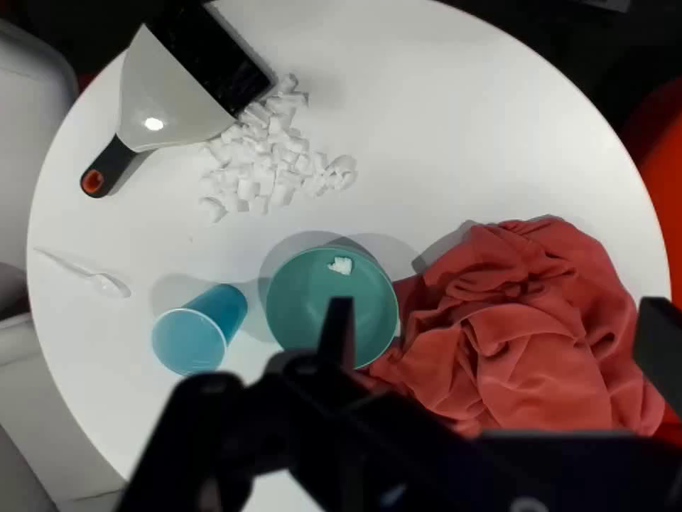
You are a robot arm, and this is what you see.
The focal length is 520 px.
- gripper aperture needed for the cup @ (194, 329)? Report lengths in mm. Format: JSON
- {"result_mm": 87}
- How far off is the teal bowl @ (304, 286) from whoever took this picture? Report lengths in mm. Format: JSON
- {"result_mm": 717}
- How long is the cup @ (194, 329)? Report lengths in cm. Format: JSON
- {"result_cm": 13}
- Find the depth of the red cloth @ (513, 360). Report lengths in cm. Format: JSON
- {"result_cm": 63}
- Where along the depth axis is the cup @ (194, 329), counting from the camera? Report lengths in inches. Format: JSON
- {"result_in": 26}
